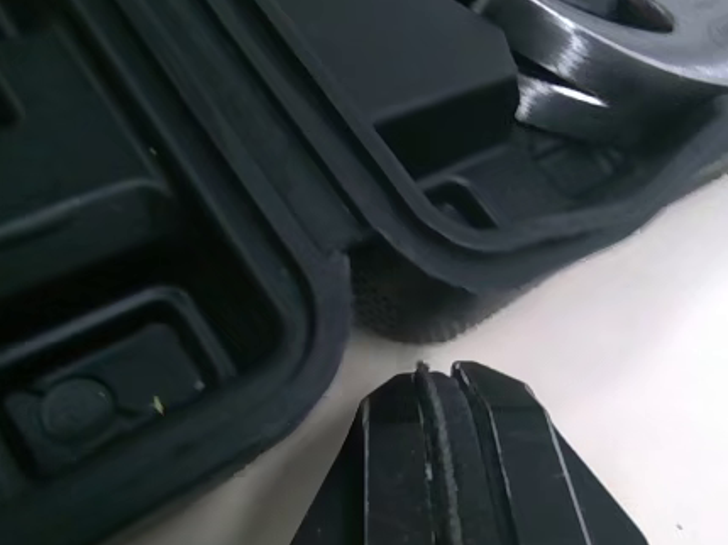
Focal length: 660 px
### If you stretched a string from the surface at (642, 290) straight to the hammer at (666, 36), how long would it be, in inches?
Around 1.9 in, point to point.

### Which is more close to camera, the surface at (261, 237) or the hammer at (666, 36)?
It looks like the surface at (261, 237) is nearer.

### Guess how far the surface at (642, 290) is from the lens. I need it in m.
Estimated at 0.131 m.

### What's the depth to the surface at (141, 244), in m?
It's 0.088 m away.

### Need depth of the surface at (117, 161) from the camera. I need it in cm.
The surface at (117, 161) sits about 8.7 cm away.

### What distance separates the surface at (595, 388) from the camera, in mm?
It's 117 mm away.

